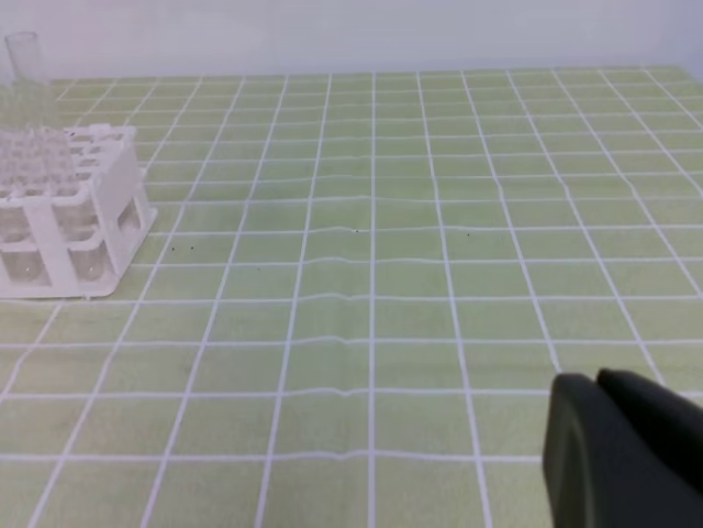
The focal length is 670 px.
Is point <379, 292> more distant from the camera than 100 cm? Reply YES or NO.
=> NO
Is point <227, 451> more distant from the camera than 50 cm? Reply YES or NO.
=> NO
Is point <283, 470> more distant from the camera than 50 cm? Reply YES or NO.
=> NO
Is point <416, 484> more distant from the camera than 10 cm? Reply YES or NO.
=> YES
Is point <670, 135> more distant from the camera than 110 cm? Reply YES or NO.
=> NO
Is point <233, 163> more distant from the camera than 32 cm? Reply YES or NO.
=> YES
